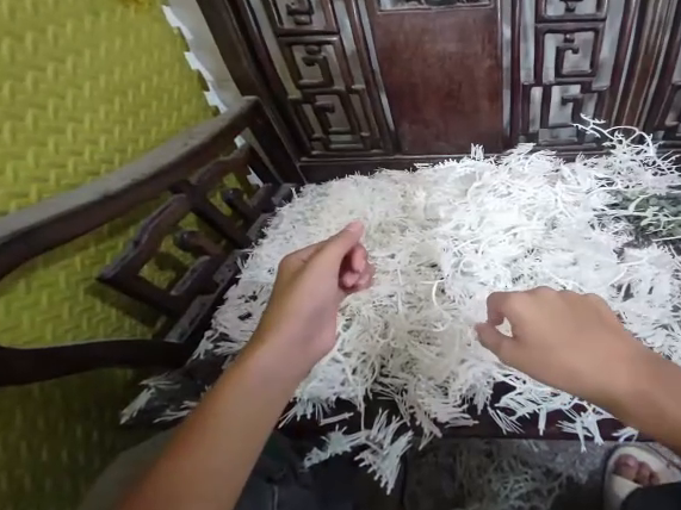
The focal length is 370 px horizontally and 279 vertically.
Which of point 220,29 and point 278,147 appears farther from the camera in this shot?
point 278,147

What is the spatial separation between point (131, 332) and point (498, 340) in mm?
576

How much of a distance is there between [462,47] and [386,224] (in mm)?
358

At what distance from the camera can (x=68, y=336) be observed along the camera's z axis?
563 mm

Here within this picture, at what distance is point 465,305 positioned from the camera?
0.39 metres

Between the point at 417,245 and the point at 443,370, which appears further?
the point at 417,245

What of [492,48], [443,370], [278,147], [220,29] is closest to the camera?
[443,370]

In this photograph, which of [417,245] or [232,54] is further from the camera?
[232,54]

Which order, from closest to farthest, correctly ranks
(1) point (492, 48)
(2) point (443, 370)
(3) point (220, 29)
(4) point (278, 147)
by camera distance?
(2) point (443, 370), (1) point (492, 48), (3) point (220, 29), (4) point (278, 147)

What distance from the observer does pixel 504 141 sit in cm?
57.1

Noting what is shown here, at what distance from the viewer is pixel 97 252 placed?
22.76 inches

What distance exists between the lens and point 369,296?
1.597ft

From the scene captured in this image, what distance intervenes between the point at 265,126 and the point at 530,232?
1.634 ft

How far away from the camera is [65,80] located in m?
0.47

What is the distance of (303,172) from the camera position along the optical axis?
75.5cm

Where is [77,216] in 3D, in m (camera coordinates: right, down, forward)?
(-0.226, -0.052, 0.434)

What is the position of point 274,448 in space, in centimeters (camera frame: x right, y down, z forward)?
(-4.4, 20.2, 36.6)

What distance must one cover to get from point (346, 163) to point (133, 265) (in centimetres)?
38.0

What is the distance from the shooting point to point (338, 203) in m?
0.65

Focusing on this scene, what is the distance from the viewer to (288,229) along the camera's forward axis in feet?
2.13

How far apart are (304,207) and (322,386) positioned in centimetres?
37.7

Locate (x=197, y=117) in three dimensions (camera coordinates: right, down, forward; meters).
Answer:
(-0.234, -0.314, 0.710)

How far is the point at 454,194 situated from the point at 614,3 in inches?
16.69
